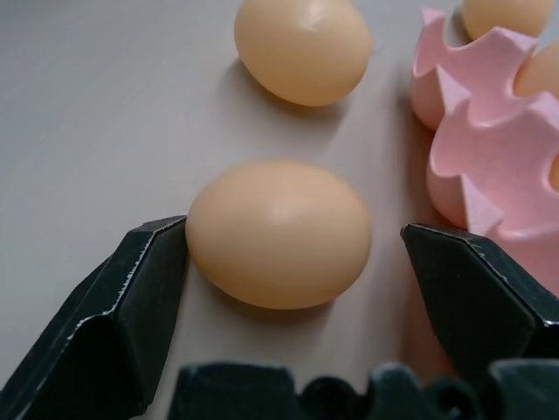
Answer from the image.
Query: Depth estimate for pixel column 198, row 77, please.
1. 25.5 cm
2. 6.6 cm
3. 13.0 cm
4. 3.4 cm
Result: 3
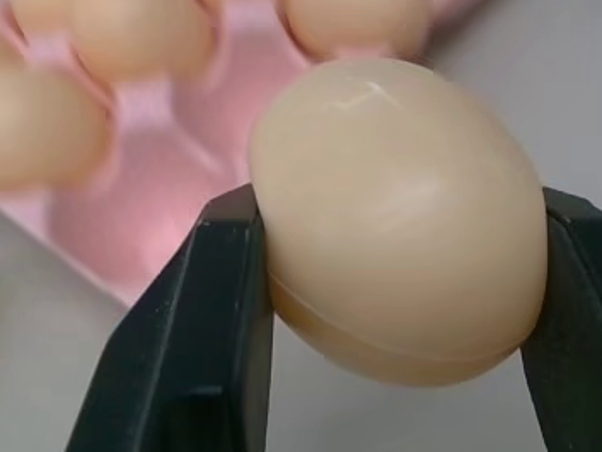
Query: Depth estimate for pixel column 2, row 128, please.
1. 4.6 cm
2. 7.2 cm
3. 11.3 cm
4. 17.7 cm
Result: 4
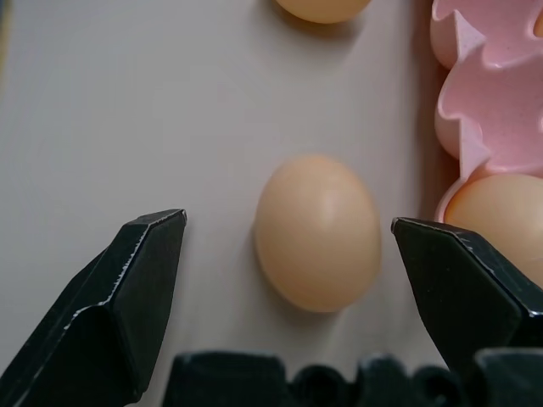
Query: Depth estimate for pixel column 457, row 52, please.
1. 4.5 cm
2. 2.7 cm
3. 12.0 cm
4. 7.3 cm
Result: 3
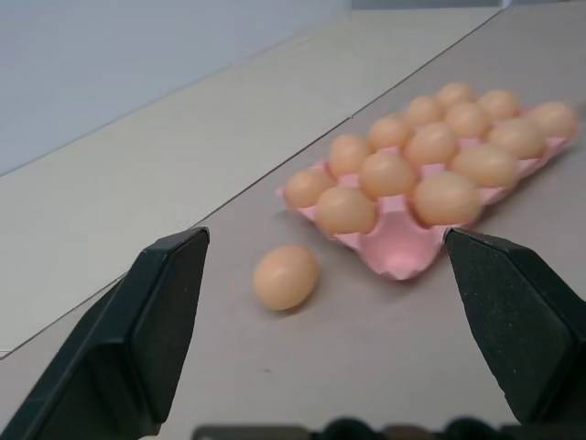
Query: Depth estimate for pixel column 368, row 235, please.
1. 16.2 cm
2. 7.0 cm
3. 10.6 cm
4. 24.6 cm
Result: 4
